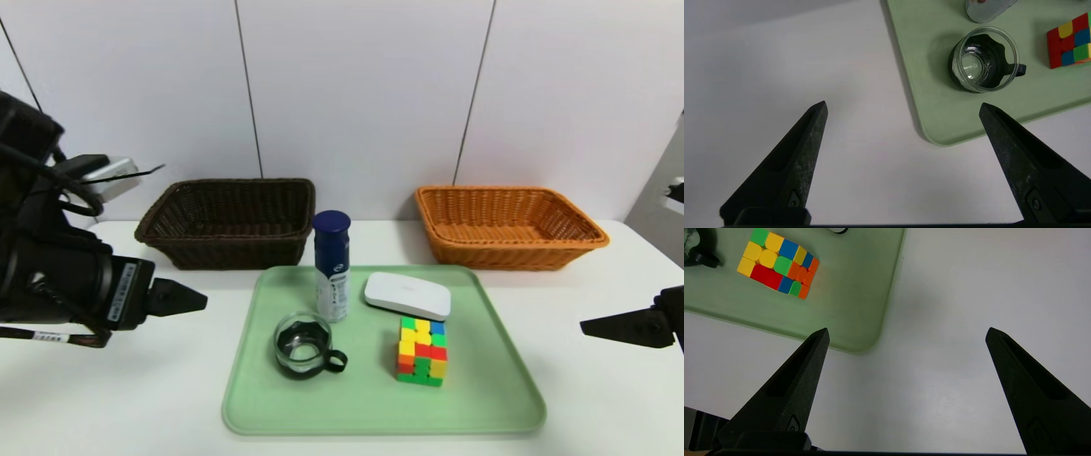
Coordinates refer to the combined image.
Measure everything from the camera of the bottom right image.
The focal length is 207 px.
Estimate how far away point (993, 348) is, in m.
0.112
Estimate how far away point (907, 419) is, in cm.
27.3
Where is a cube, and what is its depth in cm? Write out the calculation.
Position in the image: (779, 262)
Endpoints: (769, 286), (790, 240)
Apparent span = sqrt((790 - 769)^2 + (286 - 240)^2) = 51 px
Physical span ≈ 5.5 cm
Distance = focal length * physical span / apparent span = 207 * 5.5 / 51 = 22.3 cm
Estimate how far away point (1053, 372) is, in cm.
25.4
